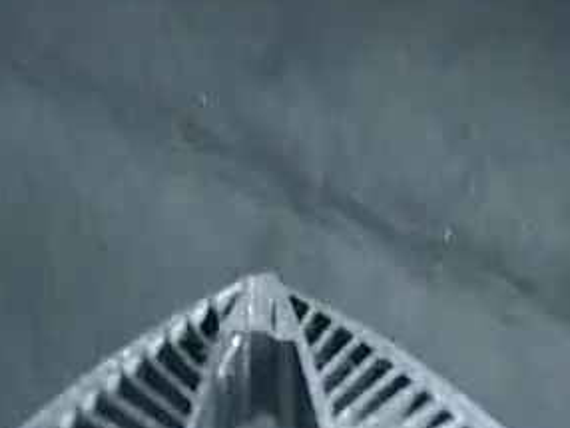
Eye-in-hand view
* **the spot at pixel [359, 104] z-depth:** 24.5 centimeters.
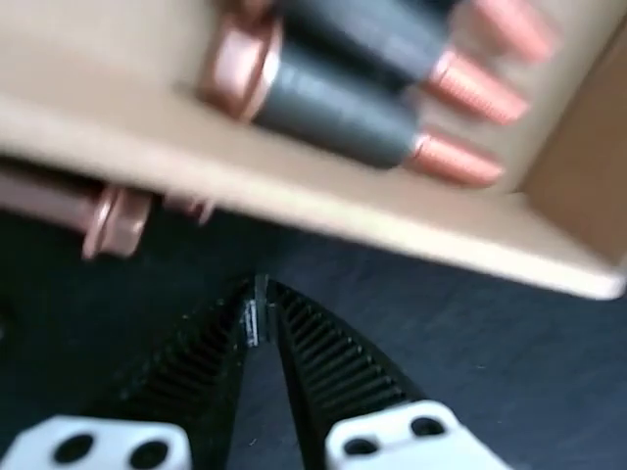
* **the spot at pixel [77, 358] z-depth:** 13.6 centimeters.
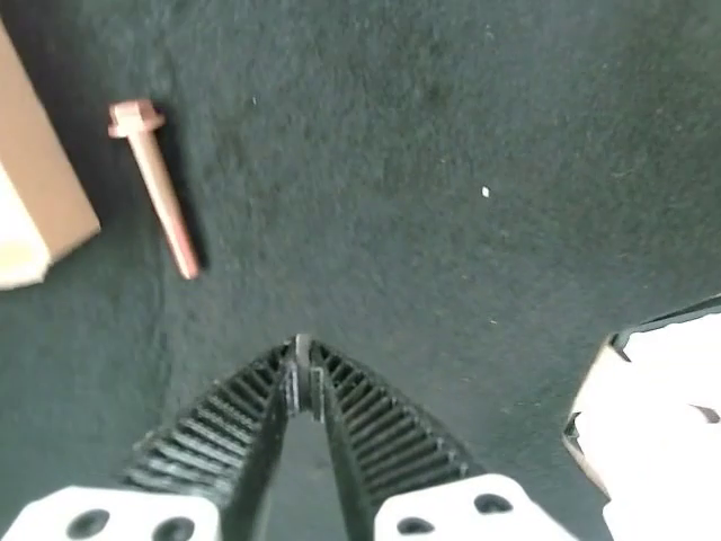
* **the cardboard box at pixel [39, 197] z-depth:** 19.9 centimeters.
